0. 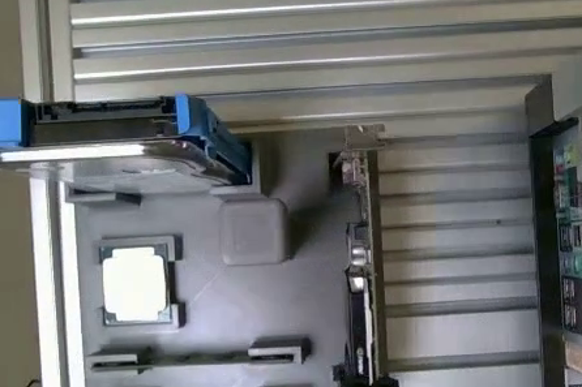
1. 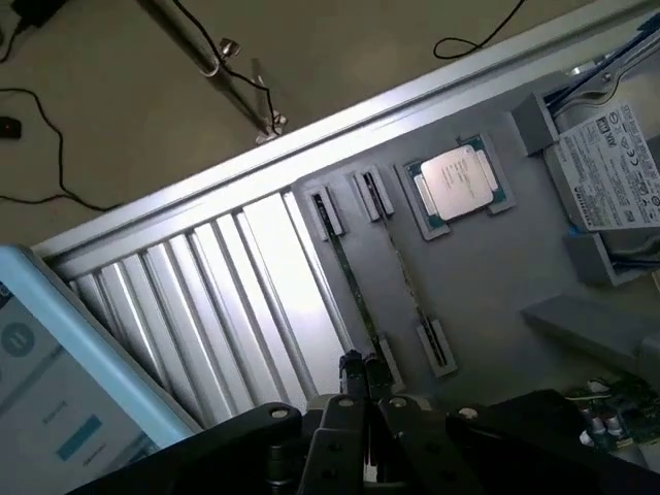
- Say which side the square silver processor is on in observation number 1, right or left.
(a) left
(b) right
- (b)
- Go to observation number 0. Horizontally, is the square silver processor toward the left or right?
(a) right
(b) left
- (b)
